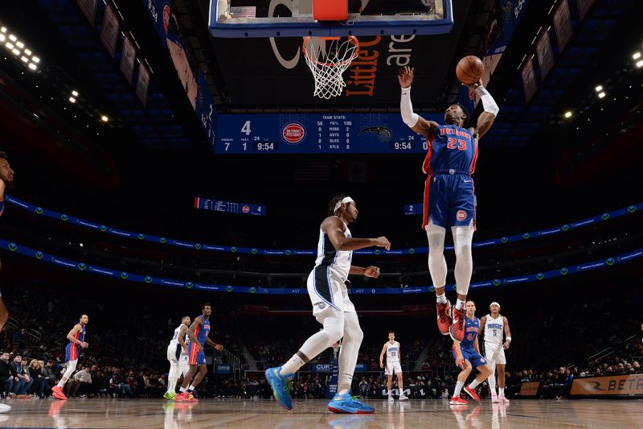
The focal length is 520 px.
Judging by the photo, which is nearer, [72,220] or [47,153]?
[47,153]

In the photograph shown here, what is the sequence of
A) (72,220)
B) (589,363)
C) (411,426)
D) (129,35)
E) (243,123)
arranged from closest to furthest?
1. (411,426)
2. (129,35)
3. (243,123)
4. (589,363)
5. (72,220)

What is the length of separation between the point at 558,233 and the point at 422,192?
716 centimetres

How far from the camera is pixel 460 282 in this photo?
527 centimetres

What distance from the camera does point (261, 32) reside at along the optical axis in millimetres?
6922

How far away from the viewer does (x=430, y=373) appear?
26.0 metres

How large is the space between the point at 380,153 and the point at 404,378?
47.3 ft

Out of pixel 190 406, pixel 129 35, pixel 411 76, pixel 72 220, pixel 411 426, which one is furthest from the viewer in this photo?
pixel 72 220

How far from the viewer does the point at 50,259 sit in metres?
22.7

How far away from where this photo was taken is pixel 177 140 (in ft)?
62.7

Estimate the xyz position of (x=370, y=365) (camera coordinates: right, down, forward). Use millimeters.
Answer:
(2586, 7905, 27156)

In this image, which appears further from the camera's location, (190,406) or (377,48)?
(377,48)

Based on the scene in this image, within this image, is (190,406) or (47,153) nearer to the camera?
(190,406)

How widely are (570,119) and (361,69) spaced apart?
8.81 meters

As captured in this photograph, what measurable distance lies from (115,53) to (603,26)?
38.4 ft

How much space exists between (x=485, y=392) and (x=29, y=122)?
19.5 metres

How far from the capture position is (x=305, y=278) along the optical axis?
30.3 metres

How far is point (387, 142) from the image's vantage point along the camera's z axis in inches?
630

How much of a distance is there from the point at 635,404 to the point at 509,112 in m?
10.9

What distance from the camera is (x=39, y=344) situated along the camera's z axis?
2078 cm

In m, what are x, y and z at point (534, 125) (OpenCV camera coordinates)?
(7.40, -3.09, 18.00)

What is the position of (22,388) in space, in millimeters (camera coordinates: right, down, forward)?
(-8372, 4855, 14516)

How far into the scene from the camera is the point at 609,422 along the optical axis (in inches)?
133
